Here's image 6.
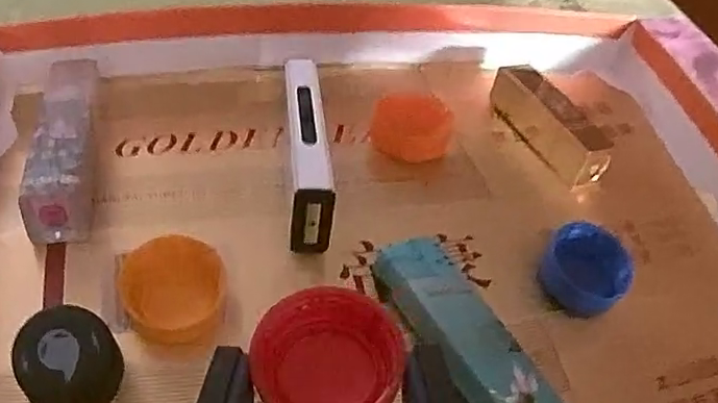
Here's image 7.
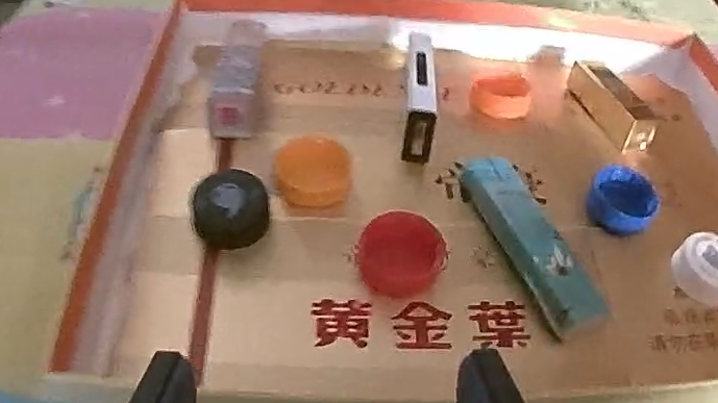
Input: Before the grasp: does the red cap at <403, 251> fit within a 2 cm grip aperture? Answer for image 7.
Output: No.
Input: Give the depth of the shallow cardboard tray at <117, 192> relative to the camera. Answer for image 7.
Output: Estimated at 22.4 cm.
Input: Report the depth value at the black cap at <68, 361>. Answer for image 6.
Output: 15.1 cm from the camera.
